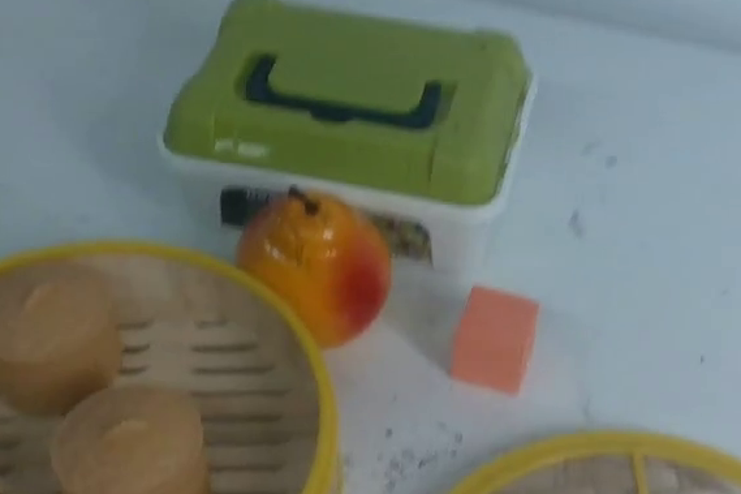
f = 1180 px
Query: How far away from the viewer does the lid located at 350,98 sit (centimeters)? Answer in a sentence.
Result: Relative to the camera, the lid located at 350,98 sits at a depth of 64.0 centimetres.
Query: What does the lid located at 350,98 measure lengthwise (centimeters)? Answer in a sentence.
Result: The overall length of the lid located at 350,98 works out to 17.8 centimetres.
